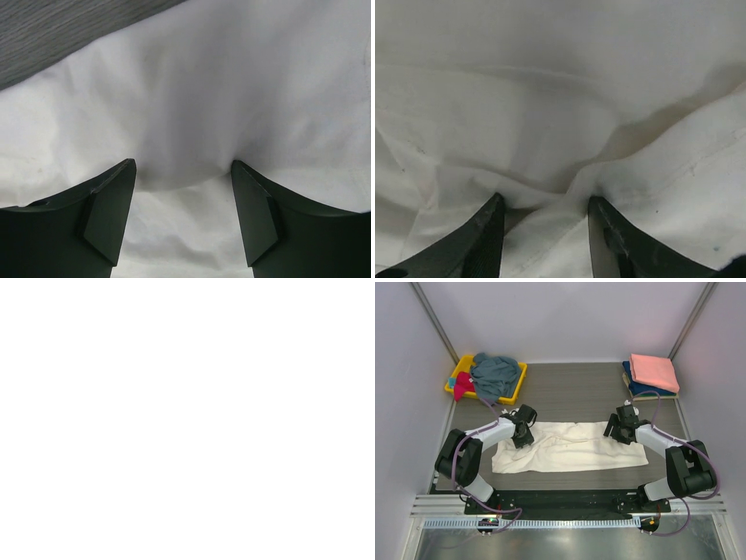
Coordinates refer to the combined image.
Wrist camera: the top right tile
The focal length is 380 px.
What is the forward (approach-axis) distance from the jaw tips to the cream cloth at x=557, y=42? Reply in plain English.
Depth-wise, along the approach, the cream cloth at x=557, y=42 lies in front of the fingers by 2.4 centimeters.
